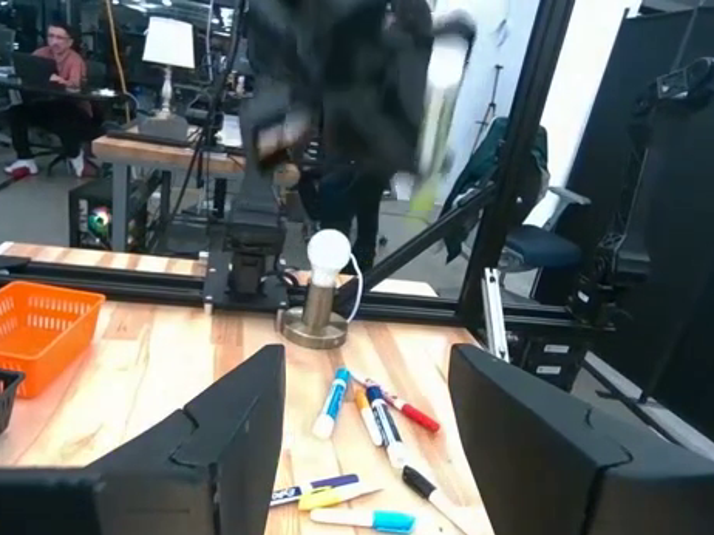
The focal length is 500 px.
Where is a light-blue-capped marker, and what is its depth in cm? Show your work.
Pixel: (390, 523)
Opposite edges: (311, 513), (413, 524)
Size in pixels = sqrt((413 - 311)**2 + (524 - 513)**2) = 103 px
Physical size ~ 8.4 cm
Depth = focal length * physical size / size in pixels = 500 * 8.4 / 103 = 40.8 cm
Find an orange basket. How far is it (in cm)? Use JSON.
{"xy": [25, 331], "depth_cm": 59.1}
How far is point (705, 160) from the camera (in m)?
2.074
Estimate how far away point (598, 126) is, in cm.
270.4
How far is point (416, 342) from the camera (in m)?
0.740
